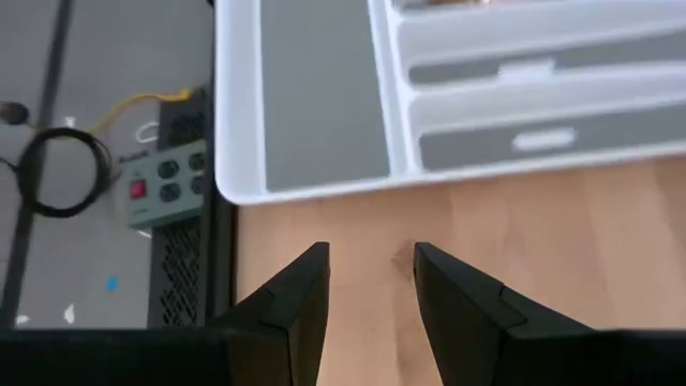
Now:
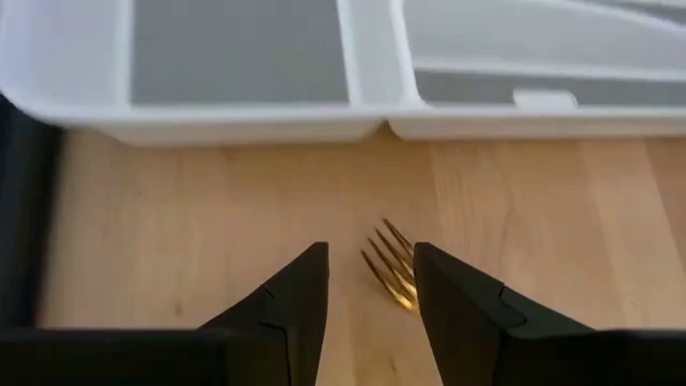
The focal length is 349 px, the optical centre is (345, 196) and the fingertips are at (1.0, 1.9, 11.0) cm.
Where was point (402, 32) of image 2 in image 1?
[407, 130]
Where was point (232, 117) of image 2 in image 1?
[316, 194]
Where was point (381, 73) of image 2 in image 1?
[400, 152]
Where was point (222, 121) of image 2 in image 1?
[312, 196]
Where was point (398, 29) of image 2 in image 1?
[403, 126]
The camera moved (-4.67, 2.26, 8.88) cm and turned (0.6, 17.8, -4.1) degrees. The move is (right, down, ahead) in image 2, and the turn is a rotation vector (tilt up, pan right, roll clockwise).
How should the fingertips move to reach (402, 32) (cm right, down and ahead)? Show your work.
Same point in image 1: (407, 130)
Lens distortion: small
Corrected for the turn = (407, 130) rotated by (-0.6, -17.8, 4.1) degrees = (302, 135)
Shift in y = 135 - 32 = 103 px
Pixels from centre = 135 - 196 = -61 px
Depth = (focal length · move down - pixels from centre · move ahead) / shift = (349 · 2.26 - (-61) · 8.88) / 103 = (788.74 - (-541.68)) / 103 = 1330.42 / 103 = 12.9 cm
Right of the camera = (x - centre x) · depth / focal length = (402 - 345) · 12.9 / 349 = 2.1 cm
Down from the camera = (y - centre y) · depth / focal length = (32 - 196) · 12.9 / 349 = -6.1 cm
Offset = (right, down, depth) - fingertips = (2.1, -6.1, 12.9) - (1.0, 1.9, 11.0) = (1.1, -8.0, 1.9) cm
Is that point where the fingertips would close? no
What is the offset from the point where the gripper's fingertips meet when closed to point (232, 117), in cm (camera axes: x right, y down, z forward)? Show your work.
Same point in image 1: (316, 194)
Lens distortion: small
Corrected for the turn = (316, 194) rotated by (-0.6, -17.8, 4.1) degrees = (200, 191)
Shift in y = 191 - 117 = 74 px
Pixels from centre = 191 - 196 = -5 px
Depth = (focal length · move down - pixels from centre · move ahead) / shift = (349 · 2.26 - (-5) · 8.88) / 74 = (788.74 - (-44.4)) / 74 = 833.14 / 74 = 11.3 cm
Right of the camera = (x - centre x) · depth / focal length = (232 - 345) · 11.3 / 349 = -3.7 cm
Down from the camera = (y - centre y) · depth / focal length = (117 - 196) · 11.3 / 349 = -2.6 cm
Offset = (right, down, depth) - fingertips = (-3.7, -2.6, 11.3) - (1.0, 1.9, 11.0) = (-4.7, -4.5, 0.3) cm
Is that point where the fingertips would close? no
